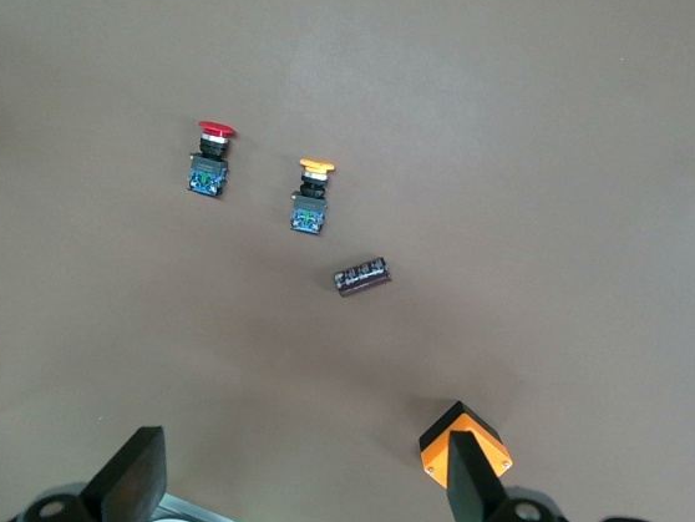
What's the distance from my viewpoint to pixel (319, 16)? Measure in m.
Answer:
0.519 meters
Is pixel (31, 459) set back farther from the camera than pixel (161, 145)? Return a boolean.
Answer:
true
What is the distance between the camera and pixel (369, 87)? Measure in m.
Answer:
0.532 meters
Guess how far pixel (595, 307) is from the lens. Measure in m.
Answer:
0.571 meters
What is the depth value of pixel (229, 196)? Measure in m.
Answer:
0.562 meters
What's the range from the camera to pixel (618, 248)? Measure in m.
Answer:
0.556 meters
